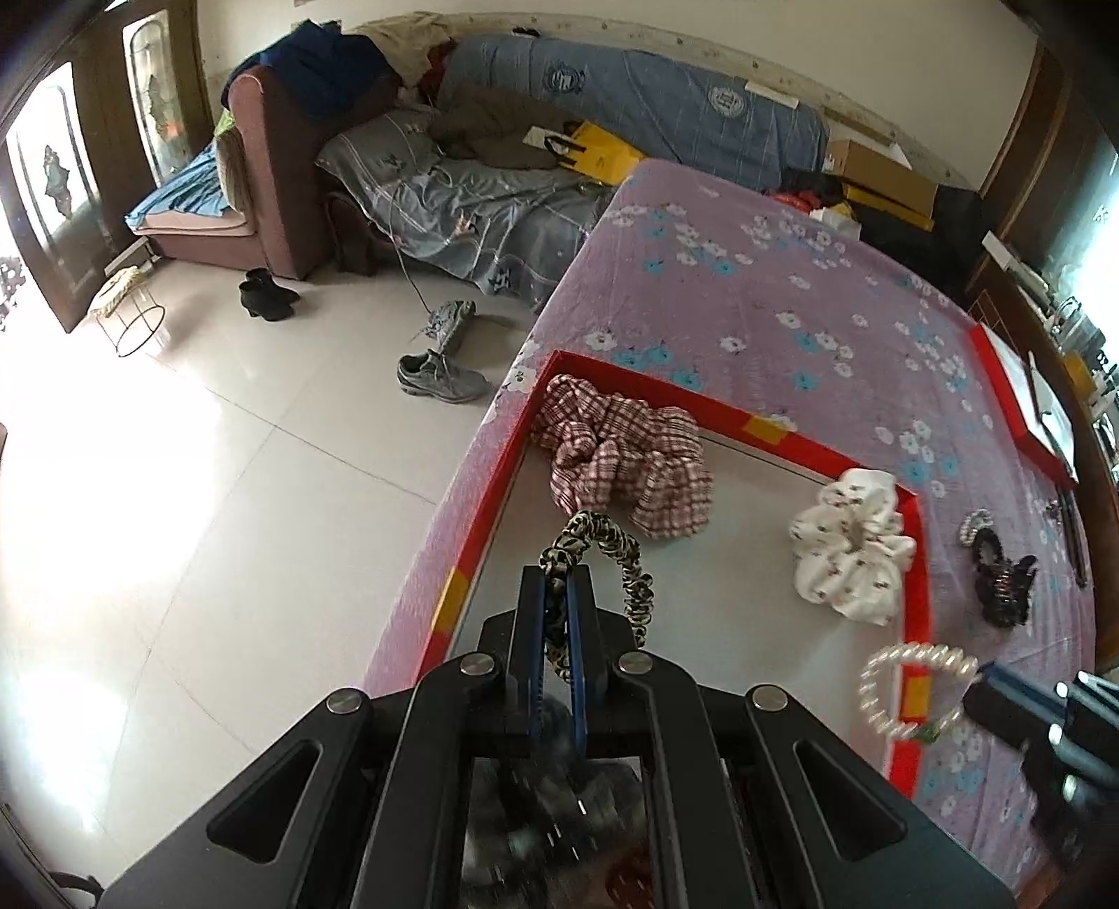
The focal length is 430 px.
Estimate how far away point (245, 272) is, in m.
1.43
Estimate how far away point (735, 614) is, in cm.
18.9
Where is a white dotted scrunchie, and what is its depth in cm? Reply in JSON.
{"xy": [850, 553], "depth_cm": 18.4}
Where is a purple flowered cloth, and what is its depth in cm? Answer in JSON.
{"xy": [770, 280], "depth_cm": 36.2}
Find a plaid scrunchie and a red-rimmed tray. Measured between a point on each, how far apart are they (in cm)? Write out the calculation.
Plaid scrunchie: pixel (623, 455), depth: about 18.6 cm
Red-rimmed tray: pixel (763, 427), depth: about 22.3 cm
Difference across the image: about 8.9 cm
Depth difference = 22.3 - 18.6 = 3.7 cm
Distance = sqrt(difference across the image^2 + depth difference^2) = sqrt(8.9^2 + 3.7^2) = 9.6 cm
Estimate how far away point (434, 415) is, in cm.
115.6
